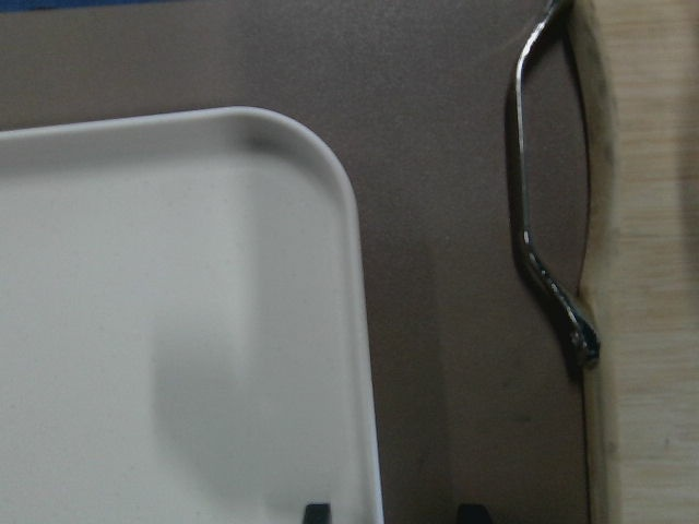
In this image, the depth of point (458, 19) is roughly 15.1 cm.
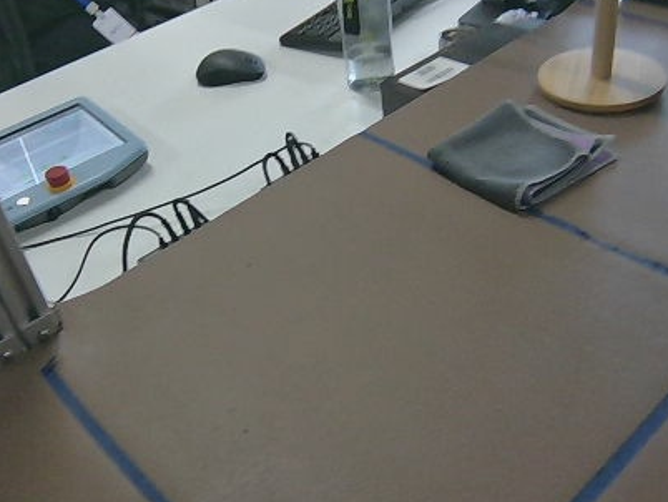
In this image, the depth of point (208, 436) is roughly 52.9 cm.
